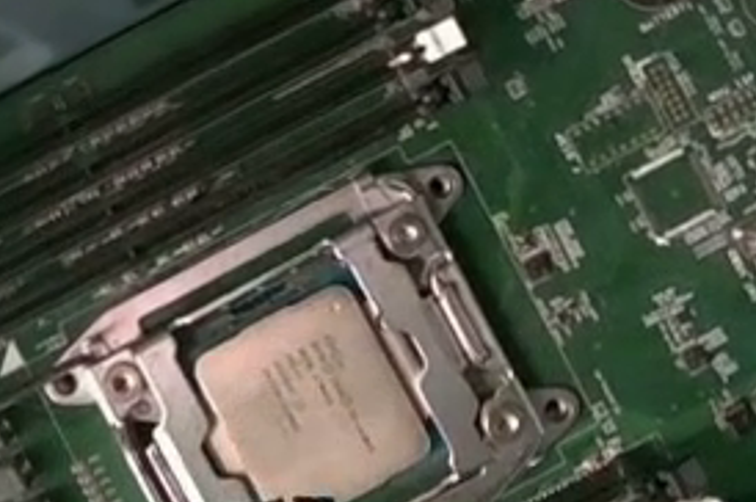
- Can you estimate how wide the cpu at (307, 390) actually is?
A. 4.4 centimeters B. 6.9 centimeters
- A
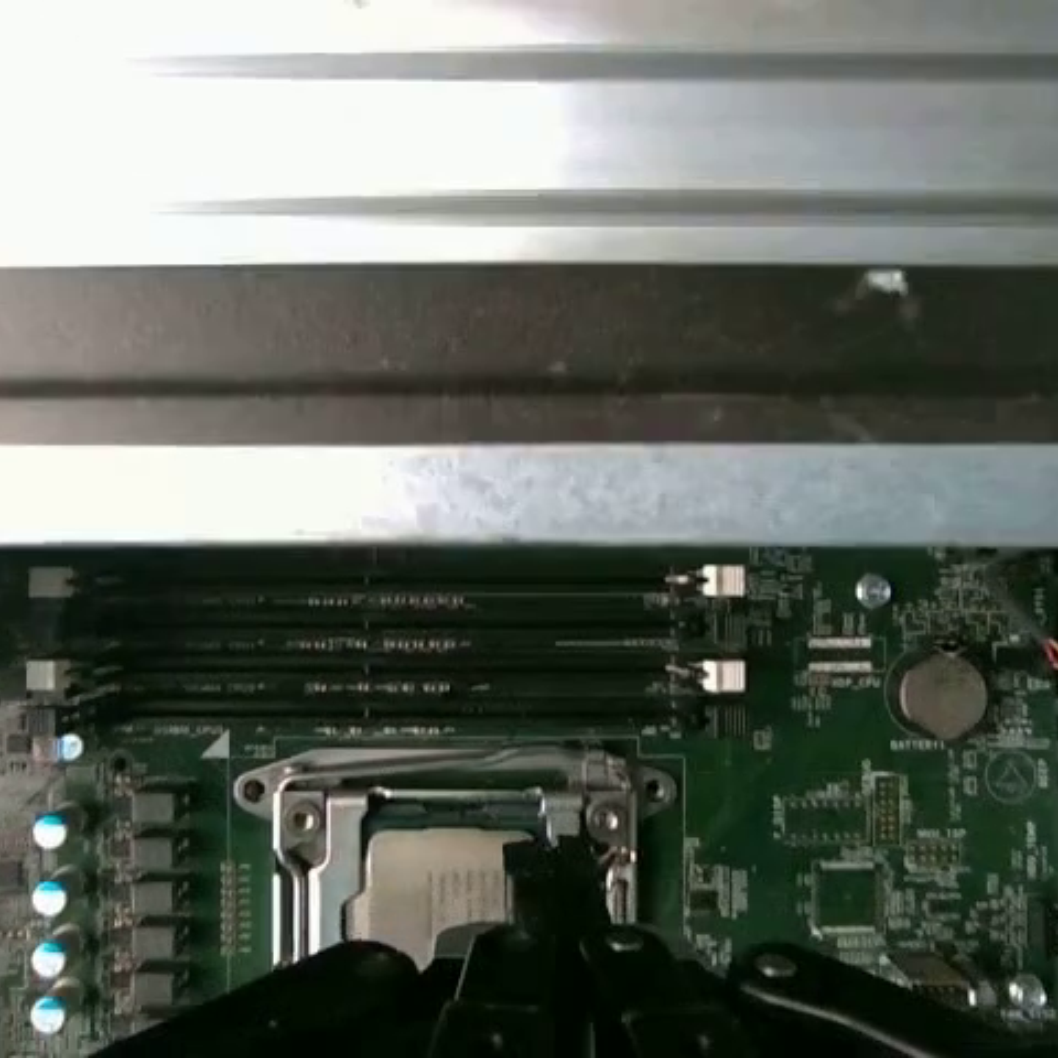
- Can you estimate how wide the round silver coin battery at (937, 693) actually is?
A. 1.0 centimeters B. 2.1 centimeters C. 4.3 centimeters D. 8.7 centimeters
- B
